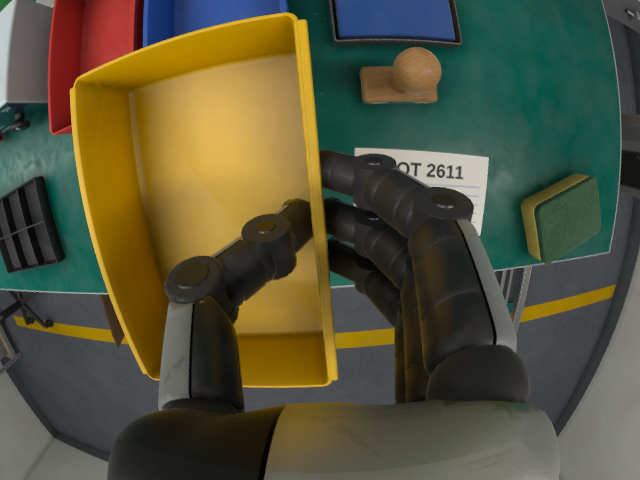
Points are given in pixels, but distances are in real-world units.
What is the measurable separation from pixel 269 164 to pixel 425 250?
11.0cm

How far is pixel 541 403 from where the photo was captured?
138.0 cm

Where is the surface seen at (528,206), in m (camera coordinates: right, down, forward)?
(0.200, -0.032, 0.235)

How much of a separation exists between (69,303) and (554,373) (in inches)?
113.25

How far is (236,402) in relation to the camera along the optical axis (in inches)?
2.53

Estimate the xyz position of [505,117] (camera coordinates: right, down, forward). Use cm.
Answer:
(17.4, -11.5, 22.4)

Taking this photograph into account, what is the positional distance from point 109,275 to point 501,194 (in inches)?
12.38

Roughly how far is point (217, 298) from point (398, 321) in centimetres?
6.6

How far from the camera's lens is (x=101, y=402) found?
147.6cm

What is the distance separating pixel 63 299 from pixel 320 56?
181.5cm

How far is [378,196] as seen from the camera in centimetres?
9.1

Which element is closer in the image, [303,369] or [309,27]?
[303,369]

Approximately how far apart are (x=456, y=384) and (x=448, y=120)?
0.808 feet

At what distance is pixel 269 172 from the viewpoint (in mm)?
154

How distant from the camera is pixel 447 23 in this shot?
0.617 feet

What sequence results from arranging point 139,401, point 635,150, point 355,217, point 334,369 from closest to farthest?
point 355,217
point 334,369
point 635,150
point 139,401

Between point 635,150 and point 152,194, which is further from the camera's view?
point 635,150

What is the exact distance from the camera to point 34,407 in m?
1.63

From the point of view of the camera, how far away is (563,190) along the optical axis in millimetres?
220

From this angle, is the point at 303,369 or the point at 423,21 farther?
the point at 423,21

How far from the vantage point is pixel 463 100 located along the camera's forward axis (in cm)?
22.2

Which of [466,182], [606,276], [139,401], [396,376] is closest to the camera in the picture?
[396,376]

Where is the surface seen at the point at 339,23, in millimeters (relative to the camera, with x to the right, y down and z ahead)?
(16, -174, 194)
